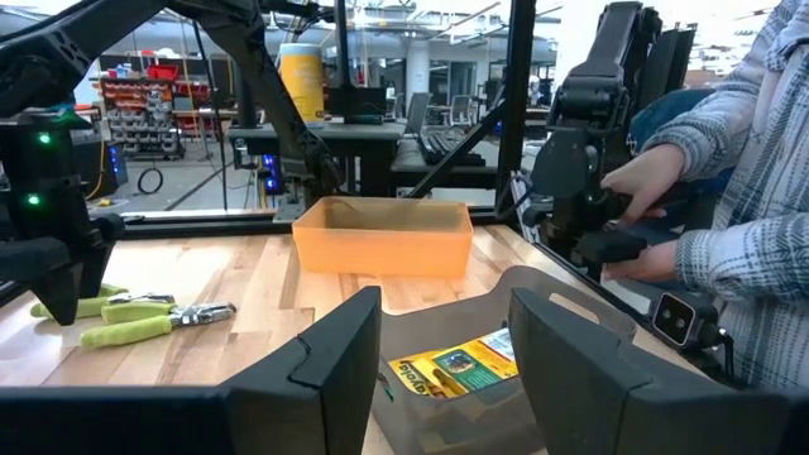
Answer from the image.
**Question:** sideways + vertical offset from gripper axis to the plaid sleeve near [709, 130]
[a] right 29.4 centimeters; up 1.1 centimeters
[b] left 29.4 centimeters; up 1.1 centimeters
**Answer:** a

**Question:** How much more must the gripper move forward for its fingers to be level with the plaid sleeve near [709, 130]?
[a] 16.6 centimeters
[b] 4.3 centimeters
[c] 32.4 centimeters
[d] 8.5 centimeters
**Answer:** c

